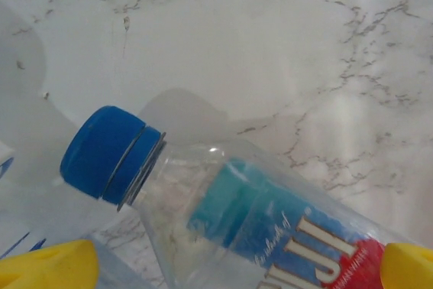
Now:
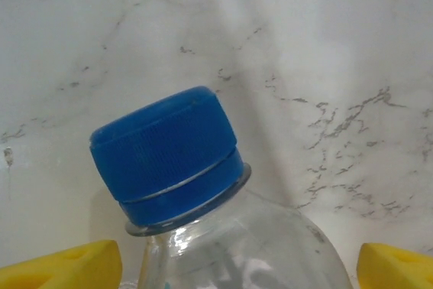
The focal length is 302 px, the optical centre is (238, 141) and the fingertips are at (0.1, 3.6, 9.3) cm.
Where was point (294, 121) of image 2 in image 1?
[333, 20]
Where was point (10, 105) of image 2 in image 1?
out of view
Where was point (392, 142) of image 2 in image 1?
[407, 45]
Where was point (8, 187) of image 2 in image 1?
[123, 47]
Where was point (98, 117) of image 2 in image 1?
[192, 0]
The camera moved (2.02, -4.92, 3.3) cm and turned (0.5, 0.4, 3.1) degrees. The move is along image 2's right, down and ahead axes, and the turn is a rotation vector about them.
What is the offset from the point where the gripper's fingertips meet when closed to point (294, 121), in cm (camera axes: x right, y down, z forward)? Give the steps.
Same point in image 1: (333, 20)
Lens distortion: small
Corrected for the turn = (333, 20) rotated by (-0.5, -0.4, -3.1) degrees = (324, 18)
Parallax in y = 18 - 121 = -103 px
Pixels from centre = 18 - 141 = -123 px
Depth = (focal length * move down - pixels from centre * move ahead) / parallax = (302 * (-4.92) - (-123) * 3.3) / (-103) = (-1485.84 - (-405.9)) / (-103) = -1079.94 / (-103) = 10.5 cm
Right of the camera = (x - centre x) * depth / focal length = (294 - 238) * 10.5 / 302 = 1.9 cm
Down from the camera = (y - centre y) * depth / focal length = (121 - 141) * 10.5 / 302 = -0.7 cm
Offset = (right, down, depth) - fingertips = (1.9, -0.7, 10.5) - (0.1, 3.6, 9.3) = (1.8, -4.3, 1.2) cm
Between the fingers? no
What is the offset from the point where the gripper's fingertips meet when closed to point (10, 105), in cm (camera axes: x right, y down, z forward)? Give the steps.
Same point in image 1: out of view, so can't triangulate
Depth by eye ~ 8.8 cm
Right of the camera = (x - centre x) * depth / focal length = (10 - 238) * 8.8 / 302 = -6.6 cm
Down from the camera = (y - centre y) * depth / focal length = (105 - 141) * 8.8 / 302 = -1.0 cm
Offset = (right, down, depth) - fingertips = (-6.6, -1.0, 8.8) - (0.1, 3.6, 9.3) = (-6.7, -4.6, -0.5) cm
Between the fingers? no
